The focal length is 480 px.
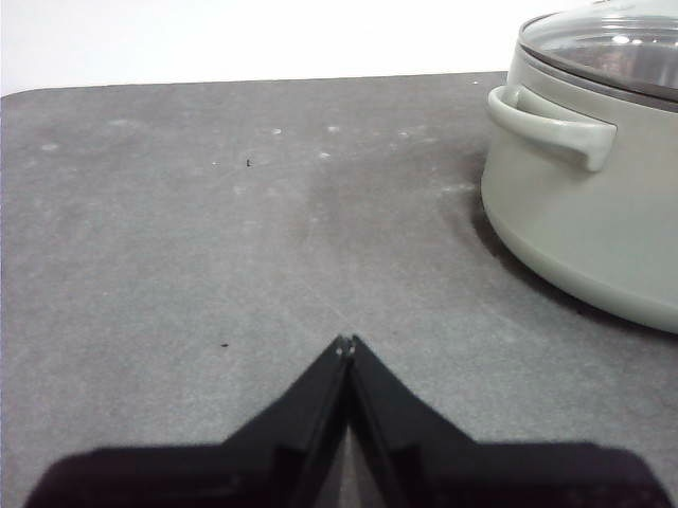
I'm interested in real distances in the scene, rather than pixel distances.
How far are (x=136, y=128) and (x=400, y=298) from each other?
40.3 cm

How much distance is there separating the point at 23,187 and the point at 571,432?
1.544ft

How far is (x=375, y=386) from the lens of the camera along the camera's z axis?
0.323 ft

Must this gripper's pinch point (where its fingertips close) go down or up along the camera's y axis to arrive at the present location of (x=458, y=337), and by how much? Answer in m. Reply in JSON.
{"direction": "down", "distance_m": 0.022}

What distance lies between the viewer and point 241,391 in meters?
0.252

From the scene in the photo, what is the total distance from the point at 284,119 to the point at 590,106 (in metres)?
0.399

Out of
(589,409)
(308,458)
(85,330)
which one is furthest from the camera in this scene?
(85,330)

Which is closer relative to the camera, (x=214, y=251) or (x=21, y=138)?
(x=214, y=251)

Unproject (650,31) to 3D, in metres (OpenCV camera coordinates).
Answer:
(0.229, -0.169, 0.362)

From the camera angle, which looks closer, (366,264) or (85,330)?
(85,330)

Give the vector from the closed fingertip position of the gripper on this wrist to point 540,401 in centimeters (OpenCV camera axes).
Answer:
(9.9, 4.8, 11.4)

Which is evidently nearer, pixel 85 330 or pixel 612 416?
pixel 612 416

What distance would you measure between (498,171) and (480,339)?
0.112m

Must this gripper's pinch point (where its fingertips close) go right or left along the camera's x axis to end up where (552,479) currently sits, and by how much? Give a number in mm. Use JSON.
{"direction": "right", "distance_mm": 22}

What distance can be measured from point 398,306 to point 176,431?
145 millimetres

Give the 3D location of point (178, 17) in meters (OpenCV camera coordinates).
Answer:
(-0.225, -0.318, 0.647)

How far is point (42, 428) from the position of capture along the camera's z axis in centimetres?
23.4

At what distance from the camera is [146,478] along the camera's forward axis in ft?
0.172

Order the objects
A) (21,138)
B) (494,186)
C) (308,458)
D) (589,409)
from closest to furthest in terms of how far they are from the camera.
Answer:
(308,458)
(589,409)
(494,186)
(21,138)

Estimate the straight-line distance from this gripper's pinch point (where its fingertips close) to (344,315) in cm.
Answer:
16.6

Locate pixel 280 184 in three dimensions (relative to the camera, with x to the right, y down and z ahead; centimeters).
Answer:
(-6.1, -6.4, 43.8)

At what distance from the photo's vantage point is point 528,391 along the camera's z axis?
252mm

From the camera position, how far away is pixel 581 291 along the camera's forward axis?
0.917 ft

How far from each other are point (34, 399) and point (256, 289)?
133 millimetres

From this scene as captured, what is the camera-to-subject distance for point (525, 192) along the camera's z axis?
0.287 metres

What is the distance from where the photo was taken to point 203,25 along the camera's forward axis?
65.6cm

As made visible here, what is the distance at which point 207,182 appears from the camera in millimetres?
442
